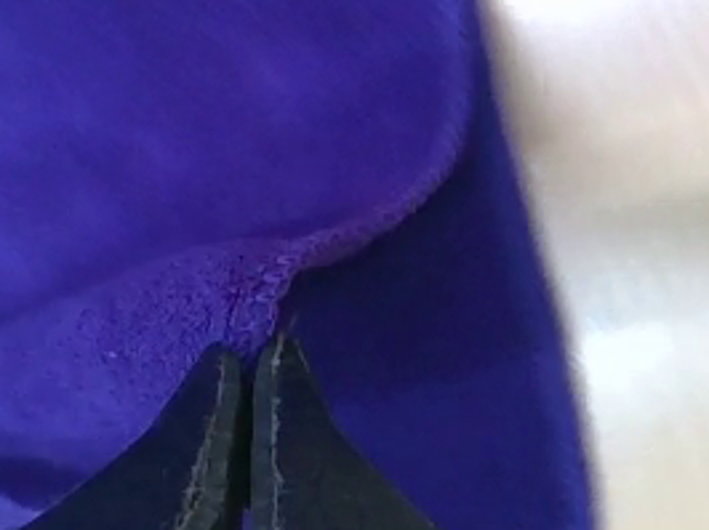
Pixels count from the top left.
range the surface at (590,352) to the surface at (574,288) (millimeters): 13
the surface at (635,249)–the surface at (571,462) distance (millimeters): 47
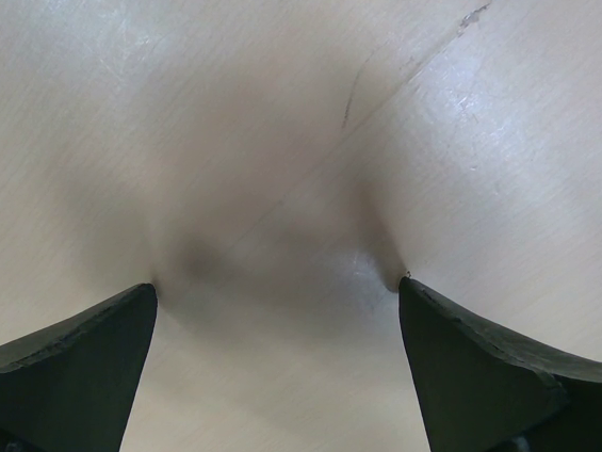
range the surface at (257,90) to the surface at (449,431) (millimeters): 103
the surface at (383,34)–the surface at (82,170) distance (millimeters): 98
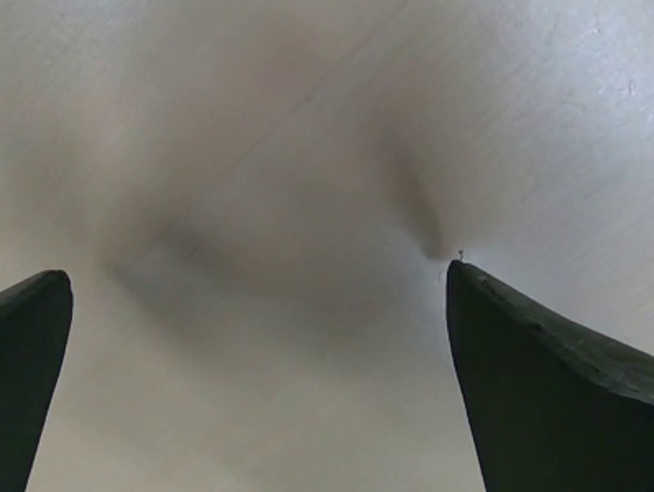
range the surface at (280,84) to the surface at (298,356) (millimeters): 74
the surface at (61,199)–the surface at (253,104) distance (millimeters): 54
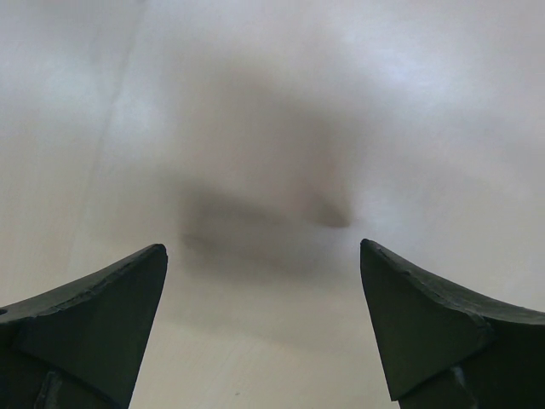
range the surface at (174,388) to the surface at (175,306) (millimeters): 68
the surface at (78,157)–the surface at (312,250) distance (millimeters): 114
